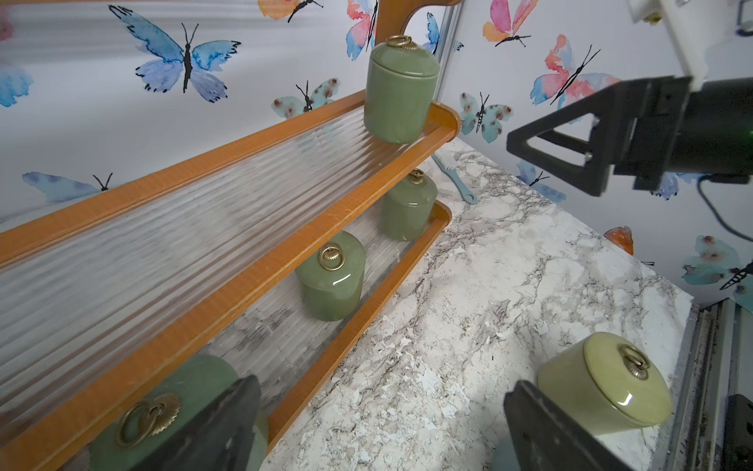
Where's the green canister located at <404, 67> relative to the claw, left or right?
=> Right.
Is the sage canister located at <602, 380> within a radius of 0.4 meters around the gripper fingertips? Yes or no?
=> Yes.
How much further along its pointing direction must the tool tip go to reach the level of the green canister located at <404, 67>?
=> 0.230 meters.
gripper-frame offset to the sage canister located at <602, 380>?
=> Right by 0.207 meters / down by 0.131 meters / forward by 0.101 meters.
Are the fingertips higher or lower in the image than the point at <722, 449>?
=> Higher.
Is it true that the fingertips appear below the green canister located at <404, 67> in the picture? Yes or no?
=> Yes.
